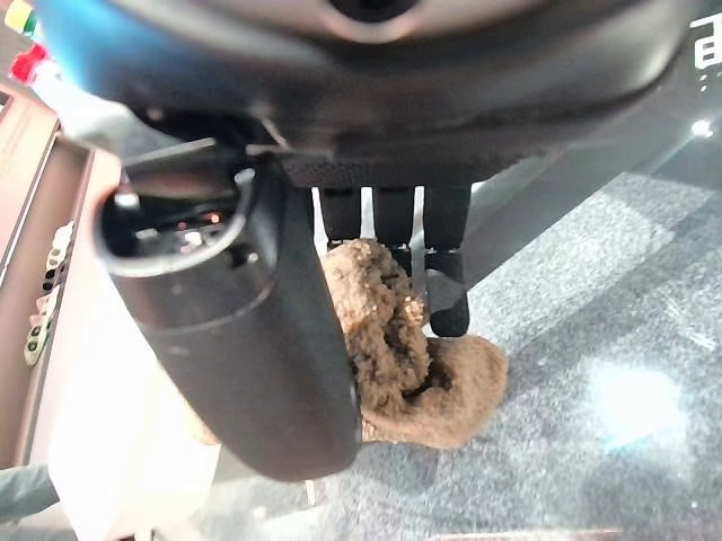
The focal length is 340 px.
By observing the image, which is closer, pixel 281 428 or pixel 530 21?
pixel 530 21

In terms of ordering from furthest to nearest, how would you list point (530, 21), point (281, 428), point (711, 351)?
1. point (711, 351)
2. point (281, 428)
3. point (530, 21)

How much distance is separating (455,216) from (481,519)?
5.10 inches

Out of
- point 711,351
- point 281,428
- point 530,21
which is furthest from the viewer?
point 711,351

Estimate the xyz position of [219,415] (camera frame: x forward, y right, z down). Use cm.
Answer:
(6.6, -2.7, 2.6)

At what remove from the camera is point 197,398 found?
6.3 cm

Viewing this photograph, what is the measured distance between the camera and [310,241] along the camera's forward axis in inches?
2.51

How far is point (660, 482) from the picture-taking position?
112 mm

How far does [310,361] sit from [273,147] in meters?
0.04

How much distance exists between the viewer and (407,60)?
0.04m

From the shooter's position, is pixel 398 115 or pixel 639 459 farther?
pixel 639 459

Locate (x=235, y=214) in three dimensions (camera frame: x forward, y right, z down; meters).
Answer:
(0.051, -0.019, -0.010)

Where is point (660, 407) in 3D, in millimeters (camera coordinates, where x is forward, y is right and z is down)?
(121, 108, 46)

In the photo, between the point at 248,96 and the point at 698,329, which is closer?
the point at 248,96

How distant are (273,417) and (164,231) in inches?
1.59

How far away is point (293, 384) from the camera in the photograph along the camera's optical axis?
6.5cm

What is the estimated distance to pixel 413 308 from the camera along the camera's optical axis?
109 mm

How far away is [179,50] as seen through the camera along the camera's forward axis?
0.130ft

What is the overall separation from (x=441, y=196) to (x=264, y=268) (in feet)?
0.29

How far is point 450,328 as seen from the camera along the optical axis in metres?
0.12

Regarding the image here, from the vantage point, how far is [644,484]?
0.12 metres

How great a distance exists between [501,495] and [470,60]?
16.3 centimetres

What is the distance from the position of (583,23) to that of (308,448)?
0.281 ft
